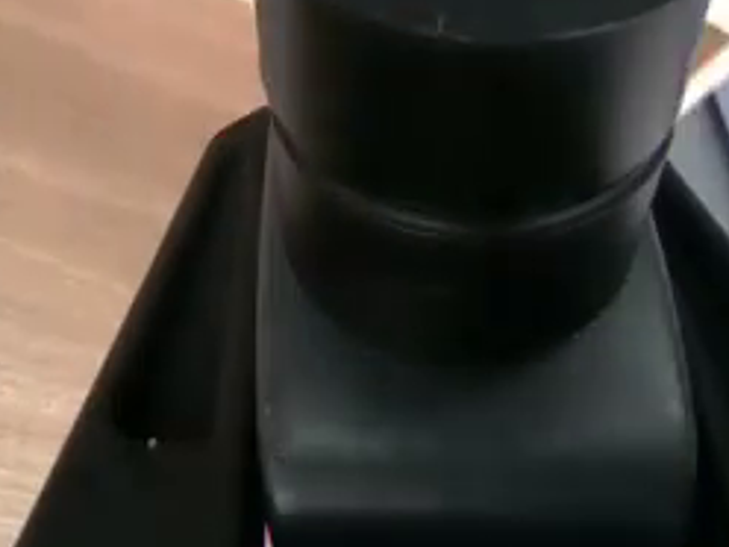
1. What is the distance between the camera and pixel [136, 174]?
About 577 millimeters.
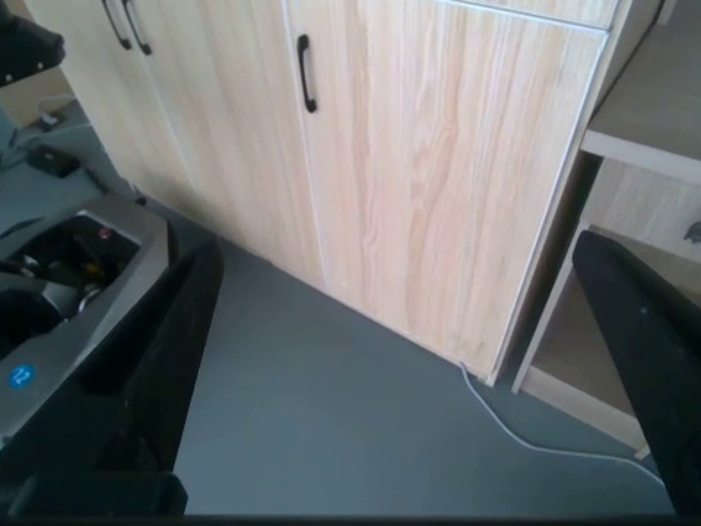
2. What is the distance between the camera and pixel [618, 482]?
About 902 millimeters.
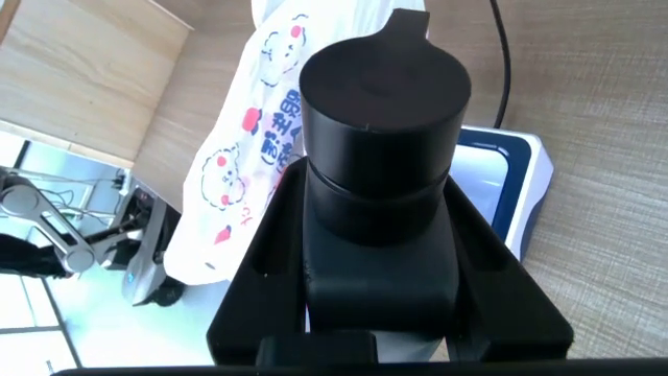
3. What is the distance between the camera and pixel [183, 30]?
About 708 millimeters.
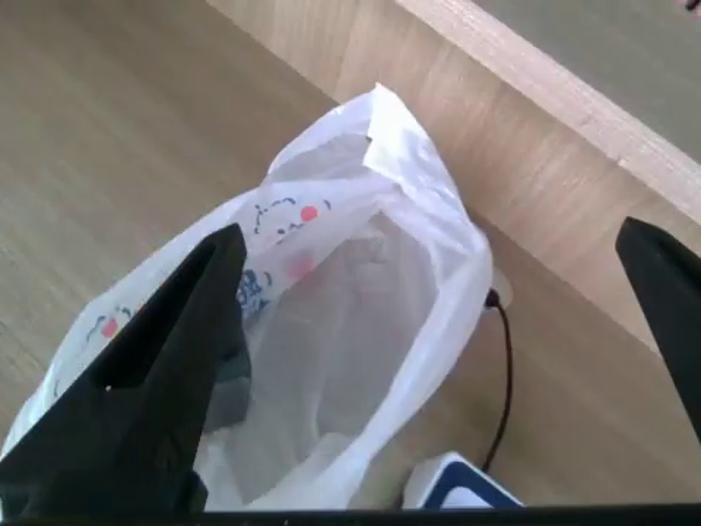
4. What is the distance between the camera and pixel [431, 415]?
About 412 millimeters.
